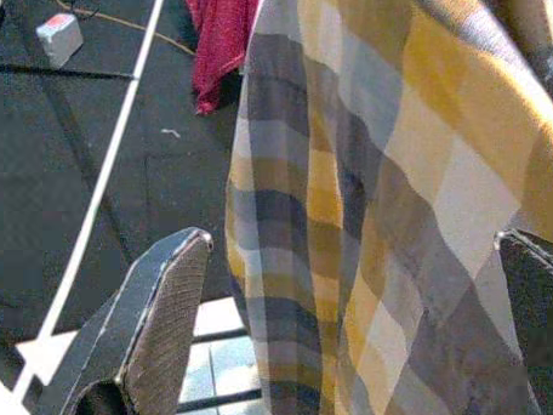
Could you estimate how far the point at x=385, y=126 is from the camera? About 0.200 metres.
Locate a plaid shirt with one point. x=410, y=204
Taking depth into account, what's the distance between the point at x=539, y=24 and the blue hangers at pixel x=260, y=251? No blue hangers visible.
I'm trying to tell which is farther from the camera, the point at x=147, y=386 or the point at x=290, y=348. The point at x=290, y=348.
